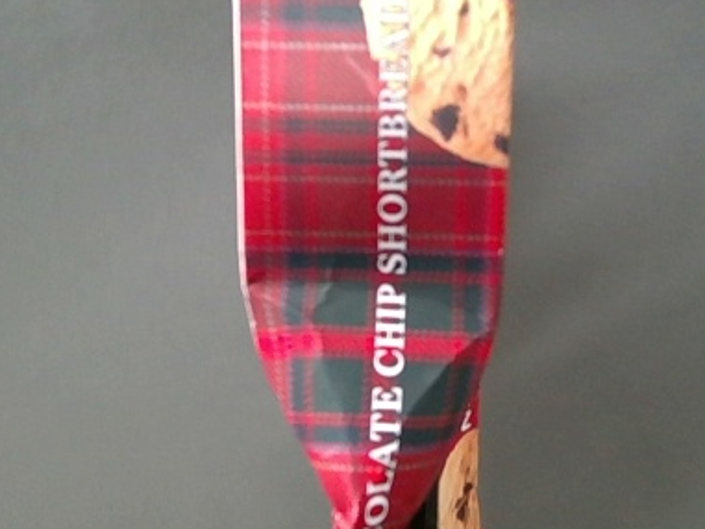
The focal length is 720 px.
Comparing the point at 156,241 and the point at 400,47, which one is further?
the point at 156,241

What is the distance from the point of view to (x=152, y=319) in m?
0.271

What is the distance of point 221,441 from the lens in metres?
0.268

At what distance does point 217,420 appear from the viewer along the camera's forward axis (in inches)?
10.56

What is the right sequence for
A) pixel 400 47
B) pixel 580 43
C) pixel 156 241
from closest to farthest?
pixel 400 47 → pixel 580 43 → pixel 156 241

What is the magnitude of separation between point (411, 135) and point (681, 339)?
0.562 ft

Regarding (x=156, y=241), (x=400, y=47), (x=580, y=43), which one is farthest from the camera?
(x=156, y=241)

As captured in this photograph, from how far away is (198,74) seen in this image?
0.260m

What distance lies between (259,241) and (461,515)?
0.095m

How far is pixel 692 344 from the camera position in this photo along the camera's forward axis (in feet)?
0.755

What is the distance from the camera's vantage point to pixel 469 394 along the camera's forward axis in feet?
0.347

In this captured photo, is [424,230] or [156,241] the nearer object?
[424,230]

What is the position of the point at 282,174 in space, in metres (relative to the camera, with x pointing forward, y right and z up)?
(0.105, -0.010, 0.013)

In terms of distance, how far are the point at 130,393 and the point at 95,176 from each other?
8.0cm

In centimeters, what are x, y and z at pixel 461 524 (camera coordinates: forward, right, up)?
(16.5, 2.6, -6.1)

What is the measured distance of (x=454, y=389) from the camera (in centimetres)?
10.4

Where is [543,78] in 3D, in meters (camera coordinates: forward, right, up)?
(0.237, 0.064, 0.063)

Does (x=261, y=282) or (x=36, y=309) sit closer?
(x=261, y=282)

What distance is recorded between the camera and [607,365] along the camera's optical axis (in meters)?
0.237

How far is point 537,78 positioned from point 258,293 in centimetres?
16.5

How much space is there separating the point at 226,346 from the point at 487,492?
0.350 feet

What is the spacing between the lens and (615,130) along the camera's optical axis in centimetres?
23.2

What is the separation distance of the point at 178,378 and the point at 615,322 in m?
0.157
